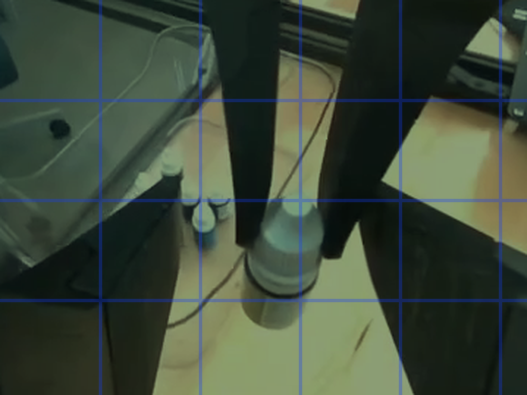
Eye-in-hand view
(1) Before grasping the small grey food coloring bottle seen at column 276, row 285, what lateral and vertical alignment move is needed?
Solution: Right 0.002 m / down 0.012 m.
